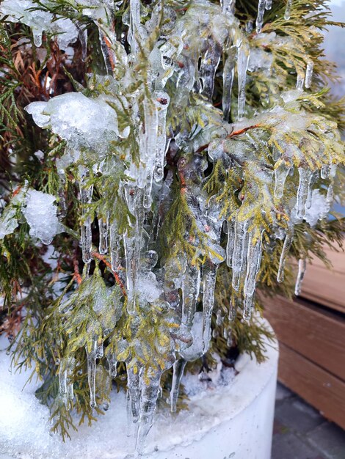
The physical width of the icicle at (133, 243) comes out to 0.7 inches.
For the long icicle at (208, 303), the width is 0.5 inches.
The longest visible dimension of the long icicle at (208, 303) is 3.9 inches.
The camera's distance to the brown twig at (111, 270) comes out to 27.2 inches.
The object referred to as the icicle at (133, 243) is roughly 5.0 inches long.
